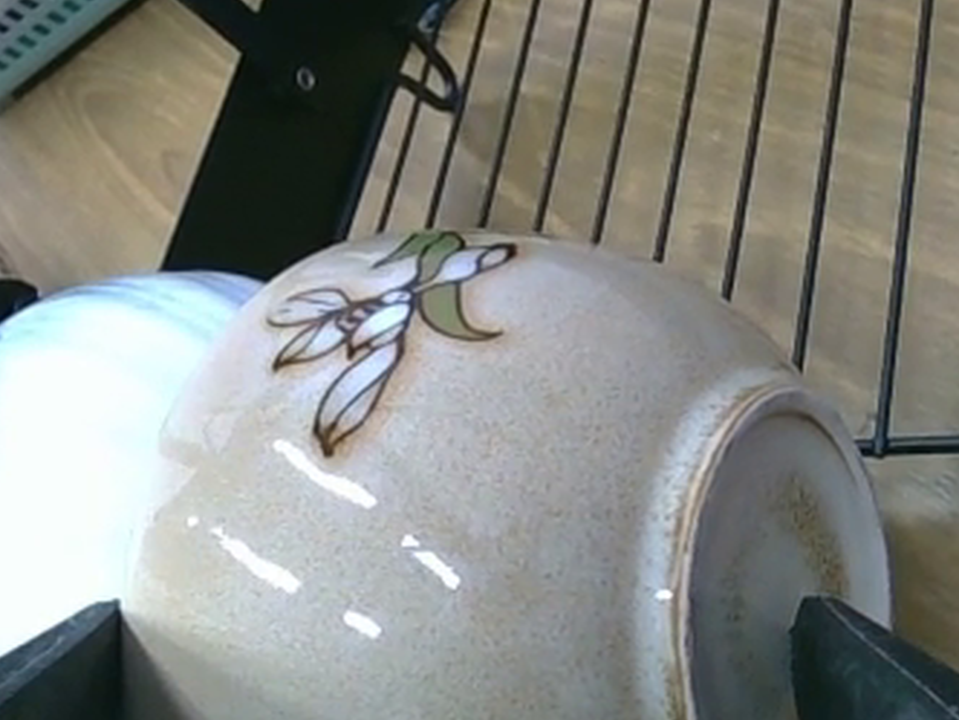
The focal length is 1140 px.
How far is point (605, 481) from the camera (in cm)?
12.6
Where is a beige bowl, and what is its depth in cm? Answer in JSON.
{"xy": [498, 513], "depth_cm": 12.3}
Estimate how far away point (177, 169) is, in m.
0.431
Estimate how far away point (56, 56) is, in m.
0.541
